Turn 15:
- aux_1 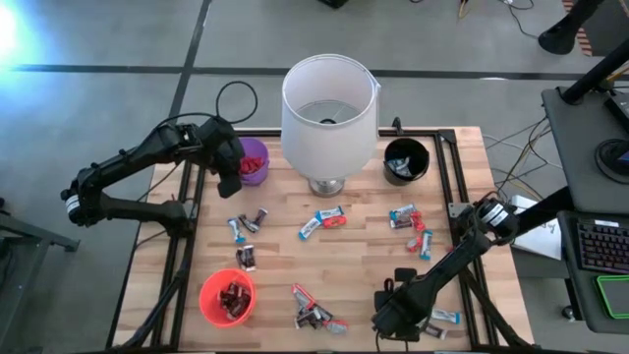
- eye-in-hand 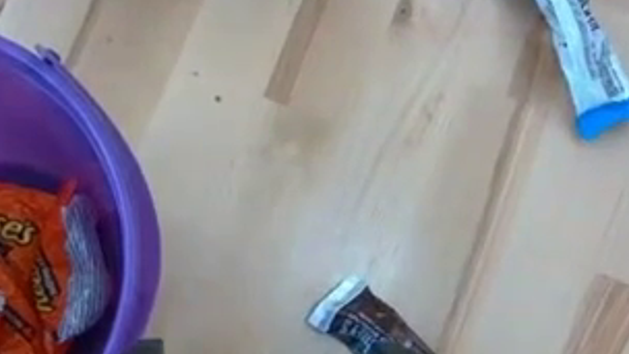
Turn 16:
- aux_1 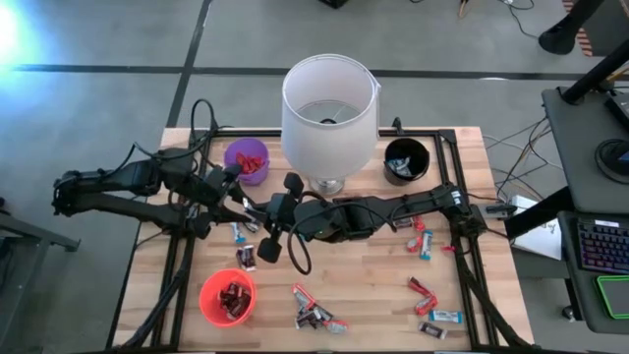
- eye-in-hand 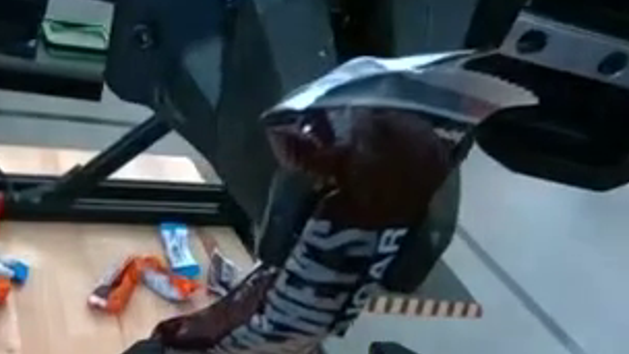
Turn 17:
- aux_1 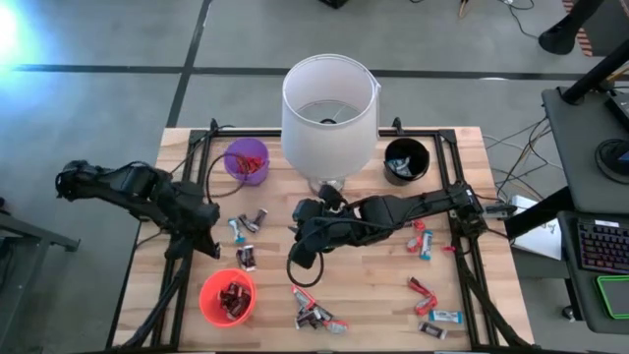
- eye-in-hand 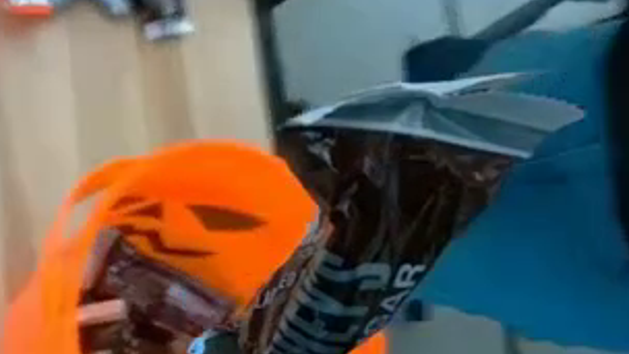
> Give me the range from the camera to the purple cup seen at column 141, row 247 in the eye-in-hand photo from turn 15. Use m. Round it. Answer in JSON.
{"result_m": 0.19}
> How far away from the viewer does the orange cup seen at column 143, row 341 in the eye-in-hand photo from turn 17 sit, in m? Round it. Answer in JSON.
{"result_m": 0.30}
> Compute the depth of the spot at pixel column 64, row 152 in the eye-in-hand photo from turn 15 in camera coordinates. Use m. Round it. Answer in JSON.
{"result_m": 0.25}
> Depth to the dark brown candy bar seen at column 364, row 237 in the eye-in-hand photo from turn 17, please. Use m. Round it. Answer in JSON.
{"result_m": 0.07}
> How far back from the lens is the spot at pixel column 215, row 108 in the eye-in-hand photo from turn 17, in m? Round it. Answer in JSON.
{"result_m": 0.42}
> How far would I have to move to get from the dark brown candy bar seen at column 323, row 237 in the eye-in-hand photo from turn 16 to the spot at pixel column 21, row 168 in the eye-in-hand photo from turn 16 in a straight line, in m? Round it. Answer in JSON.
{"result_m": 0.78}
